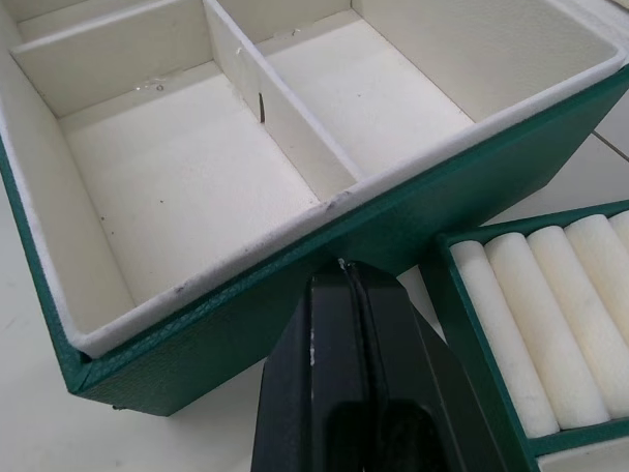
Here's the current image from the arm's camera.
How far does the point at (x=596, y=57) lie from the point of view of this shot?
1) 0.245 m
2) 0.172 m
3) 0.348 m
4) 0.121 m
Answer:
4
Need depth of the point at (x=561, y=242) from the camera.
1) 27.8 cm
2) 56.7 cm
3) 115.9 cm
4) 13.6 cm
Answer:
4
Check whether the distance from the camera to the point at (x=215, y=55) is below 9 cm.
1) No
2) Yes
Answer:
1
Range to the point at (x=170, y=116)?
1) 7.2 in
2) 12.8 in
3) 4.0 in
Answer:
1
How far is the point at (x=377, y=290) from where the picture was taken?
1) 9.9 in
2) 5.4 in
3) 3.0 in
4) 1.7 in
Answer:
3
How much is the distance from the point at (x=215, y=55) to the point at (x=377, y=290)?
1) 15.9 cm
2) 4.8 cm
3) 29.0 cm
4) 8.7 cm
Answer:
1
